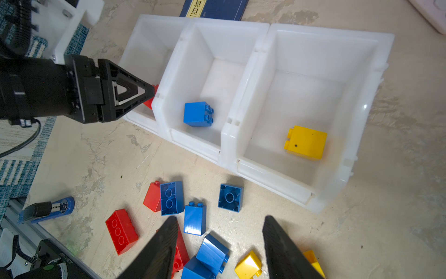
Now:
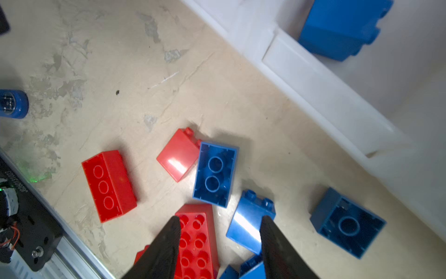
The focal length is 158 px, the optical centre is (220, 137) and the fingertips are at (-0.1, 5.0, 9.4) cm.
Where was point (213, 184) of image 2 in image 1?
[169, 203]
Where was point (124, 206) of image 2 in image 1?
[130, 239]
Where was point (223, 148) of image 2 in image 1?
[170, 183]
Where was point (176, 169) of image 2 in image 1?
[153, 205]
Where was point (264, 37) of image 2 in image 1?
[167, 133]
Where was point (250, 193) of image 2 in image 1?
[190, 202]
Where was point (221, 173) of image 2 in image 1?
[172, 196]
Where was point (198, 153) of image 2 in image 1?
[160, 190]
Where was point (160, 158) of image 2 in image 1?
[145, 202]
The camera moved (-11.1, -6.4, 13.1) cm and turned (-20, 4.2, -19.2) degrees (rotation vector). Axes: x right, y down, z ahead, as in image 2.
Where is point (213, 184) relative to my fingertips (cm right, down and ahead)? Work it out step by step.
Match in image 1: (169, 203)
Lens distortion: small
Corrected for the turn = (169, 203) rotated by (20, -4.2, 19.2) degrees = (150, 125)
Shift in x = 150 − 213 = -63 px
Pixels from centre = 150 − 220 = -70 px
Depth = (focal length × move right − pixels from centre × move ahead) ÷ shift = (158 × (-11.1) − (-70) × 13.1) ÷ (-63) = (-1753.8 − (-917)) ÷ (-63) = -836.8 ÷ (-63) = 13.3 cm
Right of the camera ≈ -0.6 cm
Down from the camera ≈ 3.7 cm
From the fingertips = (right, down, depth) − fingertips = (-0.6, 3.7, 13.3) − (-0.1, 5.0, 9.4) = (-0.5, -1.3, 3.9) cm
Between the fingers? no
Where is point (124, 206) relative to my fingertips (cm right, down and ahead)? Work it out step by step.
Match in image 1: (130, 239)
Lens distortion: small, but non-square pixels can throw off triangulation
Depth by eye ≈ 16.2 cm
Right of the camera ≈ -10.0 cm
Down from the camera ≈ 6.7 cm
From the fingertips = (right, down, depth) − fingertips = (-10.0, 6.7, 16.2) − (-0.1, 5.0, 9.4) = (-9.9, 1.7, 6.8) cm
Between the fingers? no
